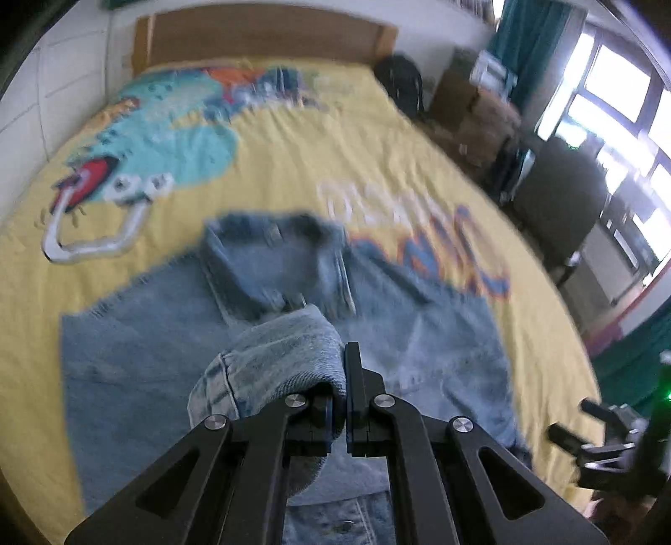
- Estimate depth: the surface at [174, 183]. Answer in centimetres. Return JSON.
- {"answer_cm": 33.6}
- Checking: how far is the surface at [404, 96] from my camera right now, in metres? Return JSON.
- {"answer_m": 1.138}
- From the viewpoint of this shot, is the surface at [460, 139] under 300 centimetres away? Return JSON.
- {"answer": true}
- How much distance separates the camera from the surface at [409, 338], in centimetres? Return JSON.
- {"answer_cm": 26.4}
